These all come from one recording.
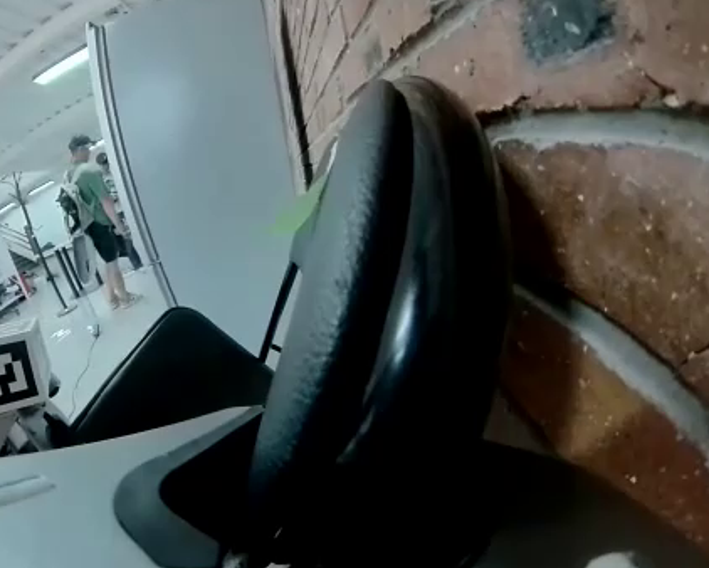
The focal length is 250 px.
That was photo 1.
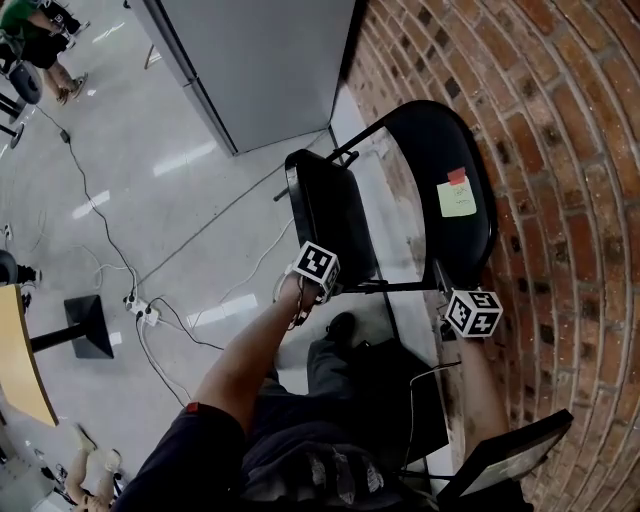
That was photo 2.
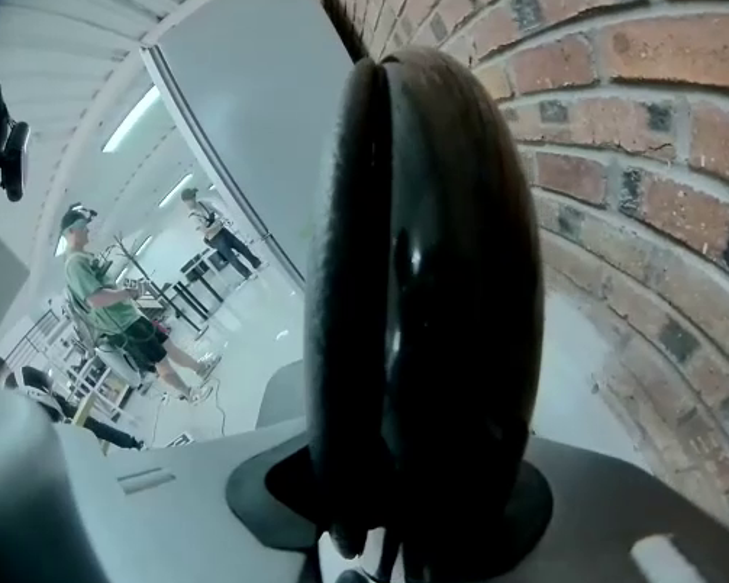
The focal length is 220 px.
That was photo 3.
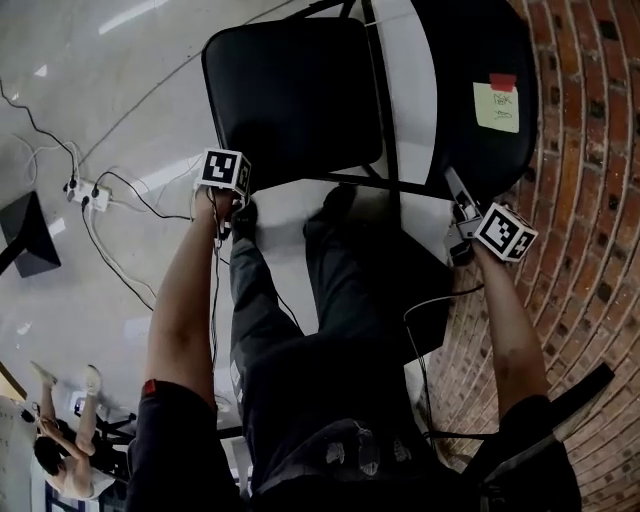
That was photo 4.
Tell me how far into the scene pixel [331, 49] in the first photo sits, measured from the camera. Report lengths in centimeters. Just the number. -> 25
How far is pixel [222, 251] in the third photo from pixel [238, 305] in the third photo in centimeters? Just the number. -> 96
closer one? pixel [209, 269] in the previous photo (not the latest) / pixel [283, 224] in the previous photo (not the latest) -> pixel [283, 224] in the previous photo (not the latest)
